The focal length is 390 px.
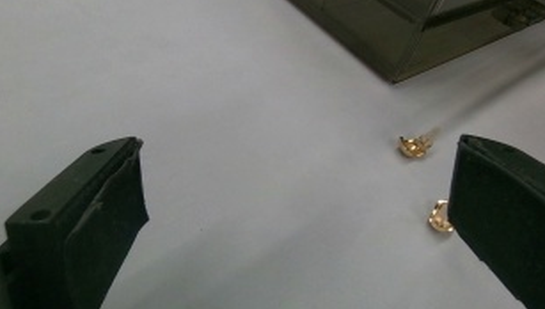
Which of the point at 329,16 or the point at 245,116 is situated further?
the point at 329,16

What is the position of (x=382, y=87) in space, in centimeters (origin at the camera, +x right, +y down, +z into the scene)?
(5.7, -3.5, 19.9)

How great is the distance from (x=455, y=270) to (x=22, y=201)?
15.3cm

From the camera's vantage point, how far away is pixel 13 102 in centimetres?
15.4

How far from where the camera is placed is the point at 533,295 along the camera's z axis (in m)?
0.074

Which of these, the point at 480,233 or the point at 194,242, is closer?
the point at 480,233

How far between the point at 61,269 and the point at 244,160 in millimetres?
98

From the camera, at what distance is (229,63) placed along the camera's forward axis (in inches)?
7.54

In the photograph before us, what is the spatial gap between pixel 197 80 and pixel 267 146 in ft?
0.160

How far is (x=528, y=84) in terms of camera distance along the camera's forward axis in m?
0.223

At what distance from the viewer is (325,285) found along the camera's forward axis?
0.427ft

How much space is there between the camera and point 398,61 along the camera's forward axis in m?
0.191

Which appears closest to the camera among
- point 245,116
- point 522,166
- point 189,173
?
point 522,166

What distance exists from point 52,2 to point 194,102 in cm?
10.7

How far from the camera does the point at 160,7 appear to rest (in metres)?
0.212

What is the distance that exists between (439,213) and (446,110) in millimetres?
68

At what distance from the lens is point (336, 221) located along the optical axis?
146 millimetres

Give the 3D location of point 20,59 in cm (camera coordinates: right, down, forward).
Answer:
(-11.5, -4.3, 16.9)

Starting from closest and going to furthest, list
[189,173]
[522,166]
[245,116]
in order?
[522,166] < [189,173] < [245,116]

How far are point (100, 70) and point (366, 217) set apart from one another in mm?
134

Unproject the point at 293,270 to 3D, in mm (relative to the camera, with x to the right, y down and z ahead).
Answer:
(7, 39, 131)

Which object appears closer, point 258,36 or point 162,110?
point 162,110

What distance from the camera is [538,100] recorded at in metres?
0.215
